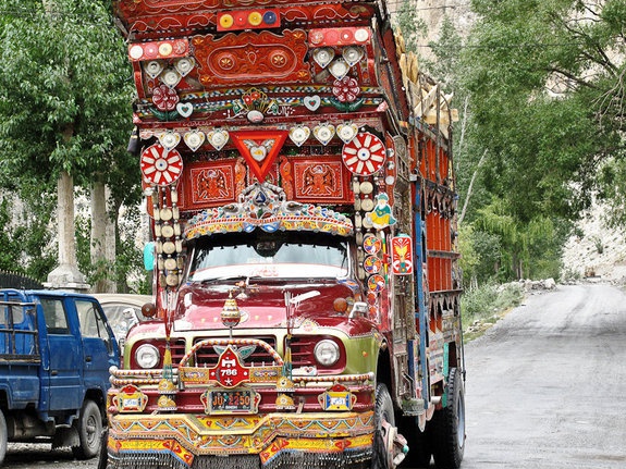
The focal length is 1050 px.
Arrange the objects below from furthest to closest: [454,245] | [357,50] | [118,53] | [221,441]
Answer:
[118,53] > [454,245] > [357,50] > [221,441]

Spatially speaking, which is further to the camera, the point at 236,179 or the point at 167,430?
the point at 236,179

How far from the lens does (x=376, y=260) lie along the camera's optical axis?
917cm

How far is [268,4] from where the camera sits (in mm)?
9286

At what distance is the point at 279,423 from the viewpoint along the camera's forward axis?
24.7 feet

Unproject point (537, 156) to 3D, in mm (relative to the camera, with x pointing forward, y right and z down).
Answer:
(34196, 7287, -2547)

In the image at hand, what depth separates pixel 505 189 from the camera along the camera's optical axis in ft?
121

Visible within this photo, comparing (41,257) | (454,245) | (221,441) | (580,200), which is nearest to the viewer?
(221,441)

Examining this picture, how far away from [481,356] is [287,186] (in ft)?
65.4

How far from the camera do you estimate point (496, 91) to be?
1313 inches

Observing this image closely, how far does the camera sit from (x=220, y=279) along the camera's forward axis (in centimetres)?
909

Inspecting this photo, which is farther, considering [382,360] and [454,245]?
[454,245]

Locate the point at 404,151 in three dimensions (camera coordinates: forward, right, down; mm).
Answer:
(10172, 884, -800)

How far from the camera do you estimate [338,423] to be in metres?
7.52

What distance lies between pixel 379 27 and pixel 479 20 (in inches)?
1237

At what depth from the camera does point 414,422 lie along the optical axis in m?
10.3

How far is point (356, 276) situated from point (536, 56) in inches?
992

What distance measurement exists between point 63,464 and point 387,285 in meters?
5.52

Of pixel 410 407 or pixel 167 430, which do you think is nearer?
pixel 167 430

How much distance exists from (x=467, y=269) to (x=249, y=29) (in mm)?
59218

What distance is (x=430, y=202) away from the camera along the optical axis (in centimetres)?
1168

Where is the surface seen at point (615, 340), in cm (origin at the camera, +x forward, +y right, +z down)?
(3305, 950, 331)

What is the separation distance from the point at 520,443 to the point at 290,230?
5390mm
